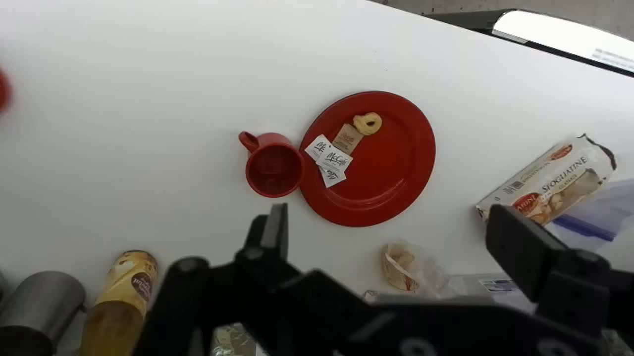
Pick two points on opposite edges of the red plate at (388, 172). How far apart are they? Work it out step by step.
Real span ≈ 25.0 cm
Opposite edges: (367, 91), (367, 225)
Apparent span = 225 - 91 = 134 px
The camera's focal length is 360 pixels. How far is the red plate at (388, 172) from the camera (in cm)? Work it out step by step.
Distance = focal length × real span / apparent span = 360 × 25.0 / 134 = 67.2 cm
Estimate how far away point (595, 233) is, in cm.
75.5
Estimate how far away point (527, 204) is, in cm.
67.1
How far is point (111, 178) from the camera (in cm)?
58.6
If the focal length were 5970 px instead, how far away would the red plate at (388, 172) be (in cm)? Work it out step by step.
Distance = focal length × real span / apparent span = 5970 × 25.0 / 134 = 1113.8 cm
